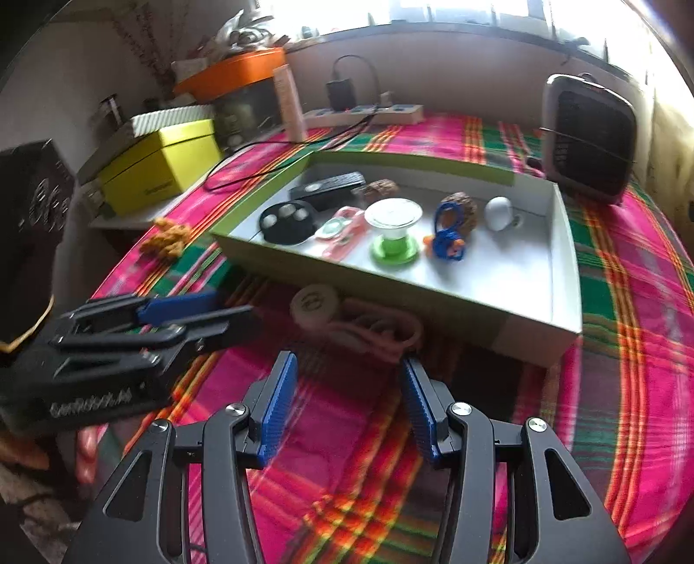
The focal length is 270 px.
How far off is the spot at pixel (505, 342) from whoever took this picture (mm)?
The camera is 109 mm from the spot at pixel (505, 342).
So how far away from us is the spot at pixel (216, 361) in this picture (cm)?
Its depth is about 15.0 cm.
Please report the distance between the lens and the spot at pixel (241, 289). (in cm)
It's about 18.8 cm away.
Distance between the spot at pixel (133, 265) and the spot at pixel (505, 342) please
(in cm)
It comes to 38.5 cm.
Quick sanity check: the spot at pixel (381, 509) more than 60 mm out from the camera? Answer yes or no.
yes
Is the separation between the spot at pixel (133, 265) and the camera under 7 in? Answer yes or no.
no
